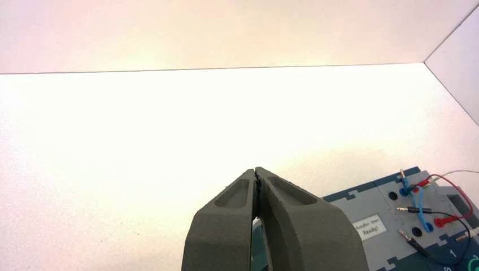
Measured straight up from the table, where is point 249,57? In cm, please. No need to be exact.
roughly 3 cm
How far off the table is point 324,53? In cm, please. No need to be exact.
roughly 4 cm
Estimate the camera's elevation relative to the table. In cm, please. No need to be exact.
roughly 41 cm
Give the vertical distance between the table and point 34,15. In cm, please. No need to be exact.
roughly 13 cm
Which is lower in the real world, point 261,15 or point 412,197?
point 412,197
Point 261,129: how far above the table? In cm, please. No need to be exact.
roughly 0 cm
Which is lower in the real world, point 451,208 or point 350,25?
point 451,208
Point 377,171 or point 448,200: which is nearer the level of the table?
point 377,171
